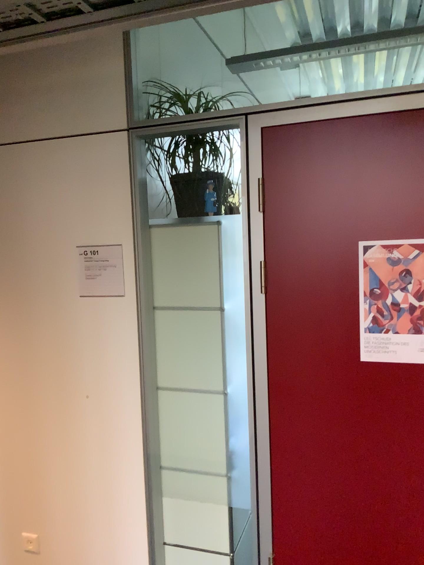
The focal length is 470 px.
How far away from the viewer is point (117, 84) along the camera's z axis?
185 cm

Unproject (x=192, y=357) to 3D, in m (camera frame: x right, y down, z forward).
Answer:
(-0.08, 0.34, 1.97)

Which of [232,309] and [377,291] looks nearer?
[377,291]

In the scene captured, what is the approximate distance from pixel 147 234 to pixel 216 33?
1.86 m

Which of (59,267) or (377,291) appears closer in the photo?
(377,291)

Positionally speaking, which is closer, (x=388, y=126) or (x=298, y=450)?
(x=388, y=126)

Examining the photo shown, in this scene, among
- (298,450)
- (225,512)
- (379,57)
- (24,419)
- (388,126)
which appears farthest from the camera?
(379,57)

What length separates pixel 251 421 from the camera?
1.79 metres

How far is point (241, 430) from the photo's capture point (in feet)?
5.99

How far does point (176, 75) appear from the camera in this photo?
2486 mm

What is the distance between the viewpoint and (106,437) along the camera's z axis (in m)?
1.99

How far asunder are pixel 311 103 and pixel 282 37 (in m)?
2.67

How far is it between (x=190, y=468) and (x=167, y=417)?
236 mm

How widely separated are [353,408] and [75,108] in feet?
5.23

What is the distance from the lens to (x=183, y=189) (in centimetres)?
207

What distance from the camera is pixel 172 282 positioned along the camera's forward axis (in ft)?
6.48

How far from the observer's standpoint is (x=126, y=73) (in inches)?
72.7

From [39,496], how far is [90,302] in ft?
3.11

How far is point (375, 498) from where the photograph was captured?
167 centimetres

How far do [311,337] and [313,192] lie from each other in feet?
1.71

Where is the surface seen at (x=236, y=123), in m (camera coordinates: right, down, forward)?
(0.10, -0.58, 1.77)

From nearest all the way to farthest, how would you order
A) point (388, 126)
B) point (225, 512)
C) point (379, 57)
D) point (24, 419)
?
point (388, 126) < point (225, 512) < point (24, 419) < point (379, 57)

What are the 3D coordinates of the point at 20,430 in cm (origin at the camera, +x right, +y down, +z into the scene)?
(-87, 71, 214)
